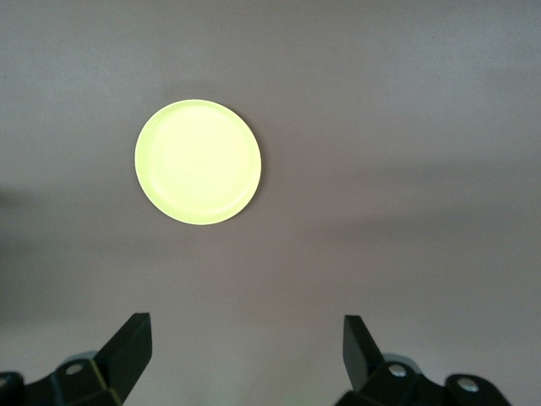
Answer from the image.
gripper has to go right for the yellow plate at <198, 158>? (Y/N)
N
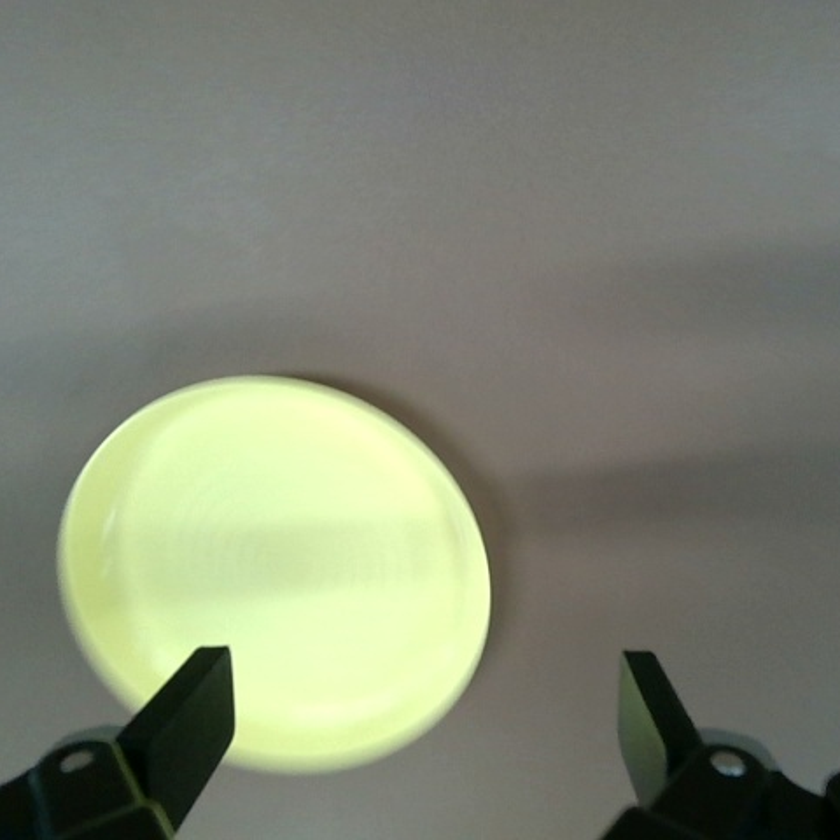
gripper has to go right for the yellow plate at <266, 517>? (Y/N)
N
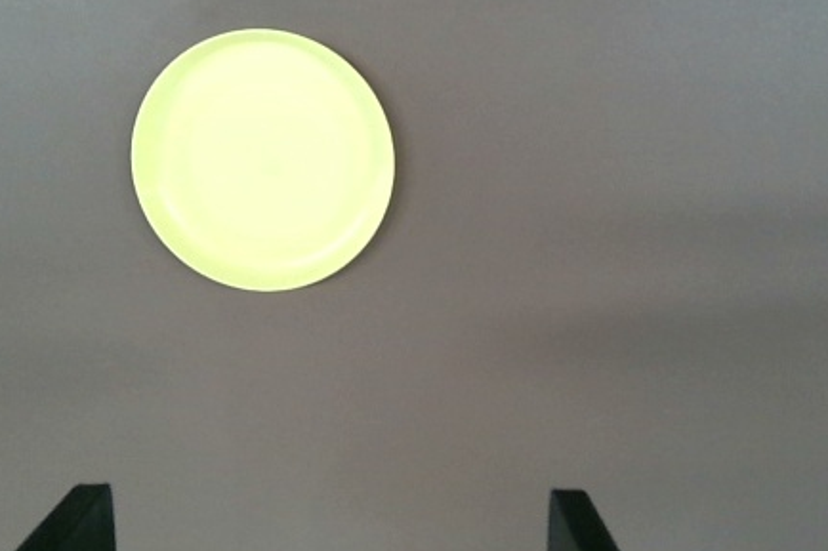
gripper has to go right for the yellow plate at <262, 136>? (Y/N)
N
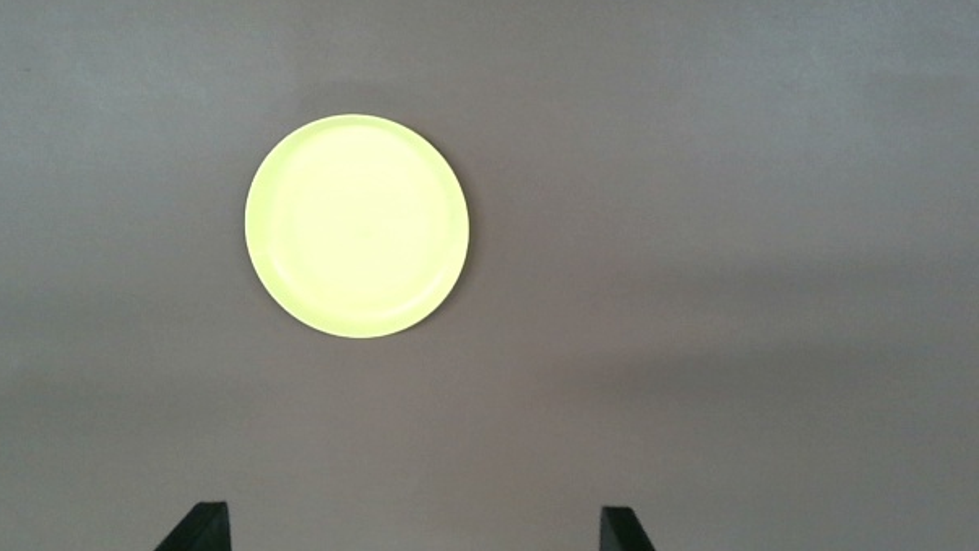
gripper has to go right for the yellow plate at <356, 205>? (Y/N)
N
